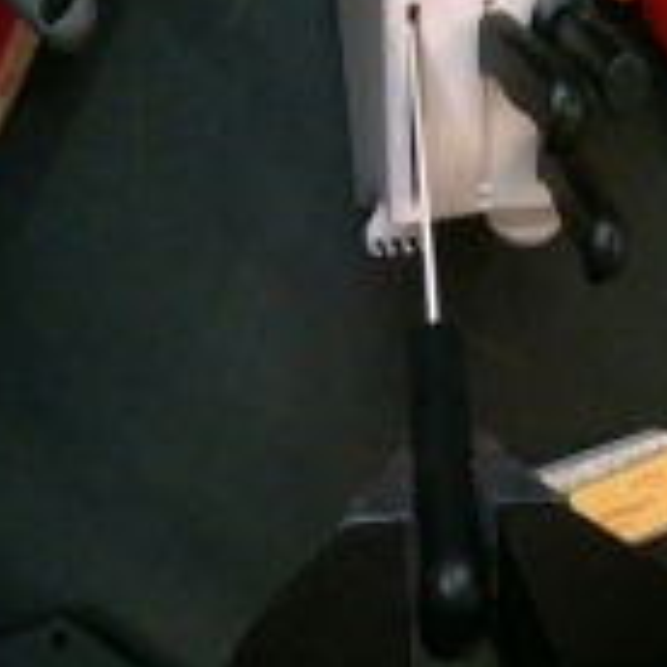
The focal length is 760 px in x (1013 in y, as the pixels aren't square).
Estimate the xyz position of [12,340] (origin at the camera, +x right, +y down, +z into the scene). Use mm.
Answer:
(-147, 3, 369)

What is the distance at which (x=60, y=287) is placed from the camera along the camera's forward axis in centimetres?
36.9

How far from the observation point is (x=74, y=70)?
0.370m

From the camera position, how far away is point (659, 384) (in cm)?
38.1

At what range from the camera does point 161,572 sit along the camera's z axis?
369 millimetres

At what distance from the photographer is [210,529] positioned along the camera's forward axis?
1.213 feet

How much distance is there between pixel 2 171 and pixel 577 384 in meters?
0.287

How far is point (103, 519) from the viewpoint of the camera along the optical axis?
369 millimetres

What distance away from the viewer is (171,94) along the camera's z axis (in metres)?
0.370

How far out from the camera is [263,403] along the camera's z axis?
37.1 cm

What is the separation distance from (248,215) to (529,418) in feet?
0.518

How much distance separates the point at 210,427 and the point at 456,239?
0.139 meters

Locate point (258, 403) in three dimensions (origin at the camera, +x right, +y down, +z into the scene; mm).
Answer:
(-35, 26, 370)

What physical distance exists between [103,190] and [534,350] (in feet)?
0.708

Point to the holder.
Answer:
(442, 16)
